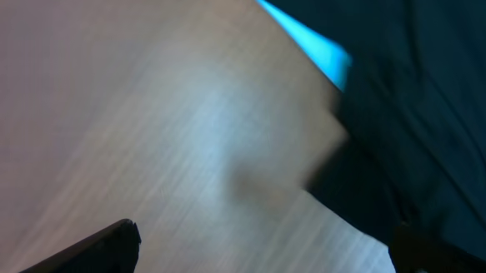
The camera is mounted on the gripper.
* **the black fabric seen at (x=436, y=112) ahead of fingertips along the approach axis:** 0.125 meters
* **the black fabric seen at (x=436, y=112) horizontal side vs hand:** right
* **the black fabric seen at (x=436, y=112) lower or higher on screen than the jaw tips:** higher
